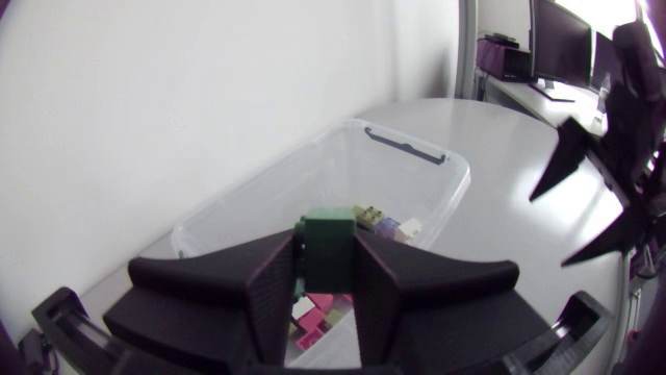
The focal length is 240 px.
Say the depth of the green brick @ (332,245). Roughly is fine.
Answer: Looks like 3 in.
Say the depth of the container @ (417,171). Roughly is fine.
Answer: Looks like 11 in.
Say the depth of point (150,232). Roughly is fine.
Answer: Looks like 16 in.
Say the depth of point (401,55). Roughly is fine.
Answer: Looks like 32 in.
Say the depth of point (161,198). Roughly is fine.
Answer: Looks like 16 in.
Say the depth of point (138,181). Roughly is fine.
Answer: Looks like 14 in.
